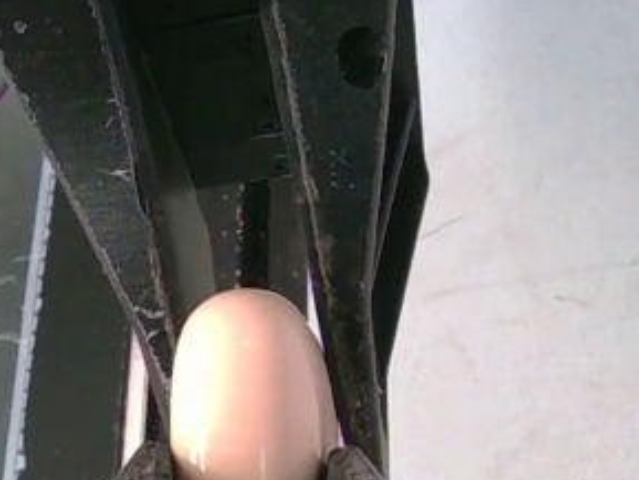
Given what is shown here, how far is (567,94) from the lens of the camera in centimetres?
44.4

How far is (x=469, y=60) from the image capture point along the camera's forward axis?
473mm

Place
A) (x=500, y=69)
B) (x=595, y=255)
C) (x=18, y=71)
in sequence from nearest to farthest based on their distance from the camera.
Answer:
1. (x=18, y=71)
2. (x=595, y=255)
3. (x=500, y=69)

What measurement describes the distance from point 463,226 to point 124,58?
0.297 meters

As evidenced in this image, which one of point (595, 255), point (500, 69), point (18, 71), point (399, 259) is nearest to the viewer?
point (18, 71)

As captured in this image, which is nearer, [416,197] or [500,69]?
[416,197]

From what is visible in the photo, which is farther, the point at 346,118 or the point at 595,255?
the point at 595,255

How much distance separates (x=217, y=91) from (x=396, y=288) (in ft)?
0.174

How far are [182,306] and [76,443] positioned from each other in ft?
1.010

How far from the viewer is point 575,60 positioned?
1.477ft

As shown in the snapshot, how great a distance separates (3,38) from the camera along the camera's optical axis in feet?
0.477

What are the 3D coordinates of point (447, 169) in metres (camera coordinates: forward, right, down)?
(0.449, 0.058, -0.031)

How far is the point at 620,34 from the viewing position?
44.8 centimetres

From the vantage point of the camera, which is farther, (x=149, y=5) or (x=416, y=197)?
(x=416, y=197)

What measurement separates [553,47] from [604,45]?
0.89 inches

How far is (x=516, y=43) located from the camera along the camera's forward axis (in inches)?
18.46

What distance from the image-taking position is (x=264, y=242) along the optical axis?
0.470 m

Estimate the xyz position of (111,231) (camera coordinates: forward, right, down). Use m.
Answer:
(0.157, -0.035, -0.001)

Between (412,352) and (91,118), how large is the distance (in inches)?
10.95

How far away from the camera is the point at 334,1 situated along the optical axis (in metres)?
0.144

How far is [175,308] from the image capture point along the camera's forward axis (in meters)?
0.163

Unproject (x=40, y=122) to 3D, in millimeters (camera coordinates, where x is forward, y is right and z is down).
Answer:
(152, -44, -18)

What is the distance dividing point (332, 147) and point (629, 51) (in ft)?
1.067
